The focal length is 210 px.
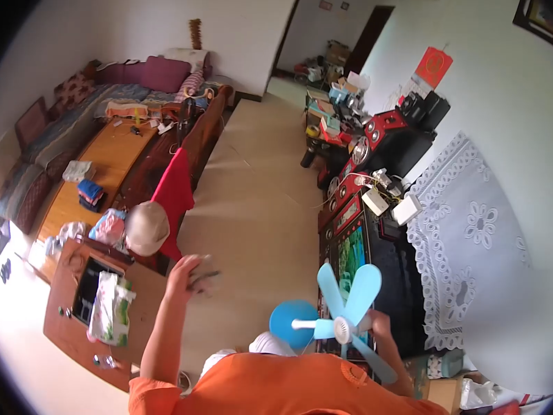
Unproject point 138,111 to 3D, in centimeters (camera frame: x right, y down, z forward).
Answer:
(-141.0, -96.2, 165.7)

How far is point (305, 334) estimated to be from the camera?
1000 millimetres

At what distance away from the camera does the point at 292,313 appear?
101.4 cm

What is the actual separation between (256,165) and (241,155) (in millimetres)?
177

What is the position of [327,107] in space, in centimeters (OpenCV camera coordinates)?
(51.7, -103.3, 197.5)

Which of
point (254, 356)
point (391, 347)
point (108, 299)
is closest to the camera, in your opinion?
point (254, 356)

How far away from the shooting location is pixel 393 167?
4.376ft

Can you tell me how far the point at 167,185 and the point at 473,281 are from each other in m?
1.448

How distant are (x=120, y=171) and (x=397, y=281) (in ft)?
6.835

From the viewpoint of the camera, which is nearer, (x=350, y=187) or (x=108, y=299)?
(x=108, y=299)

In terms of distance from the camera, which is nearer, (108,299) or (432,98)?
(108,299)

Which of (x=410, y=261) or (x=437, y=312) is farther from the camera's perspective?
(x=410, y=261)

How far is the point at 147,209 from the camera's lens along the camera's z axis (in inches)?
27.40

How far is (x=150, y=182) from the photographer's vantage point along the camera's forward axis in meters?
1.454

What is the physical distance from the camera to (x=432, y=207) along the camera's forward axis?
35.13 inches

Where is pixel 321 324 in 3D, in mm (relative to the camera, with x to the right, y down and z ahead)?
(146, 392, 622)

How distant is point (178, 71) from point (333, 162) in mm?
1845

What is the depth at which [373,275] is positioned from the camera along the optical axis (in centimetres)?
38.6

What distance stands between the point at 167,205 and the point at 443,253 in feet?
4.465

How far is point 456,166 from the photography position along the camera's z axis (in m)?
0.760

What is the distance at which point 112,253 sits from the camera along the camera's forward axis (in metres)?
0.828

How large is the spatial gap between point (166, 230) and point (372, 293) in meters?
0.772

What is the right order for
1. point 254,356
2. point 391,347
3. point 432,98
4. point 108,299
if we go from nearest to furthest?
point 254,356 → point 391,347 → point 108,299 → point 432,98
